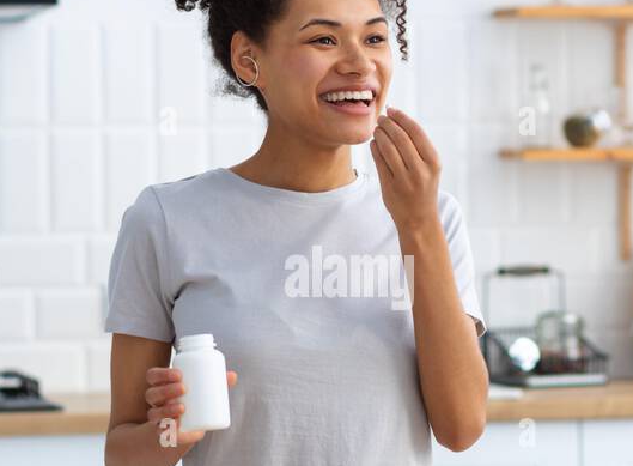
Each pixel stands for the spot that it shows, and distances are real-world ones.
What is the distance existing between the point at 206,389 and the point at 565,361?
2.17 metres

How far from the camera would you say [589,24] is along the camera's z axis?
4225mm

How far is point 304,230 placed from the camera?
79.7 inches

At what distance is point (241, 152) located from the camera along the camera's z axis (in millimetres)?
4117

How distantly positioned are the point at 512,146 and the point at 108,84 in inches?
35.7

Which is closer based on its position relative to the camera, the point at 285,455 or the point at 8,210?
the point at 285,455

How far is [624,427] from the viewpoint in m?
3.50

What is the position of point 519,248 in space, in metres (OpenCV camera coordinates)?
(0.46, 0.04, 4.18)

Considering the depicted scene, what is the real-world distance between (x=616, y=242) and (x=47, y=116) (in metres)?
1.31

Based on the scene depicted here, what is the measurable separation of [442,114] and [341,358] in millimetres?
2259

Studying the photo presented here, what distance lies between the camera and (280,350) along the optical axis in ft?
6.37

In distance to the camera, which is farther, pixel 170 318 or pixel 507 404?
pixel 507 404

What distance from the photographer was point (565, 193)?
4209mm

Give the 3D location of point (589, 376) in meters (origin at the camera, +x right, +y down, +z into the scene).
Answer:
(0.56, 0.30, 3.82)

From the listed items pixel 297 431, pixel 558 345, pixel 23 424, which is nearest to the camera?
pixel 297 431

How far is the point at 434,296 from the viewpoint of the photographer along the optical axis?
1898 mm

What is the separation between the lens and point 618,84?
13.8ft

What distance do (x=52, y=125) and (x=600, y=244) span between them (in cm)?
125

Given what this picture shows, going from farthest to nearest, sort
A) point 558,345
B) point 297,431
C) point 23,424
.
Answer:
1. point 558,345
2. point 23,424
3. point 297,431

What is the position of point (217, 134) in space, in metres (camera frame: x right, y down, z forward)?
(-0.22, -0.21, 4.08)

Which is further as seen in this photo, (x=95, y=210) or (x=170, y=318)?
(x=95, y=210)

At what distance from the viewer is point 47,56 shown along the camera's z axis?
404 centimetres

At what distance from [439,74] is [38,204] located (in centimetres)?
93
